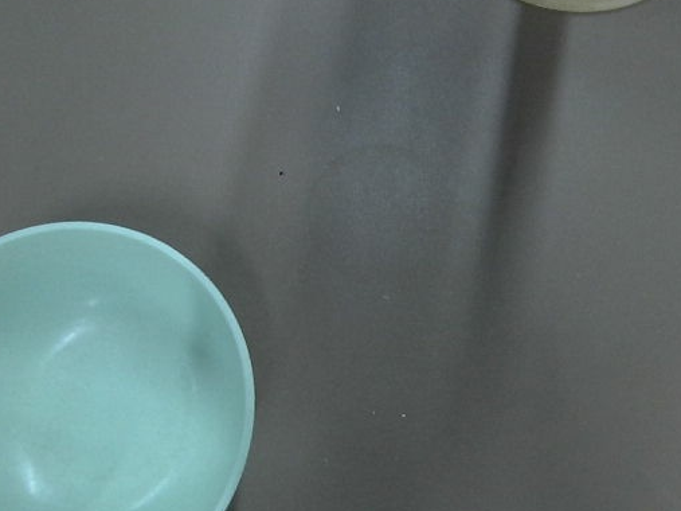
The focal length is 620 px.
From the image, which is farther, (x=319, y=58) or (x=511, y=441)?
(x=319, y=58)

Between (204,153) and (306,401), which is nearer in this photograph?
(306,401)

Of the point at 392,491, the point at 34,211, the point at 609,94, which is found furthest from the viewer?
the point at 609,94

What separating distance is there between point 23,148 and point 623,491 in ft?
1.02

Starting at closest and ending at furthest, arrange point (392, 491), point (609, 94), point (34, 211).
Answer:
point (392, 491)
point (34, 211)
point (609, 94)

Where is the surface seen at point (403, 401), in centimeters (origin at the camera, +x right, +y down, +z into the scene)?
(2.7, 6.3, 26.9)

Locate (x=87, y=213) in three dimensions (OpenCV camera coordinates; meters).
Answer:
(-0.117, -0.020, 0.288)

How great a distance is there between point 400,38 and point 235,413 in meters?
0.20

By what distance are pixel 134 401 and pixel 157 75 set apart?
0.16 meters

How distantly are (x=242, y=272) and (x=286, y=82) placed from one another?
0.10m

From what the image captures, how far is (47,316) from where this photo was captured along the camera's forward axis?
0.851ft

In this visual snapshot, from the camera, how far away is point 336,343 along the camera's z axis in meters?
0.28

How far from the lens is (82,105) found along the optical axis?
301 mm

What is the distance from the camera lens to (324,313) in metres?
0.28

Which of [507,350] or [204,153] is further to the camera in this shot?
[204,153]

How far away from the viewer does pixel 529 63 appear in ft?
1.02

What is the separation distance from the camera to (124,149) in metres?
0.30

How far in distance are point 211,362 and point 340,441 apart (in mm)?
66

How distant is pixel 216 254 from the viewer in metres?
0.28

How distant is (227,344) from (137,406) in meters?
0.06

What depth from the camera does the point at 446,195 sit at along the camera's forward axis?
29.3cm

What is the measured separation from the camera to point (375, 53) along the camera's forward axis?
0.31 metres

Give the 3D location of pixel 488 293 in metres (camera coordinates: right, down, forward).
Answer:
(0.067, 0.017, 0.282)
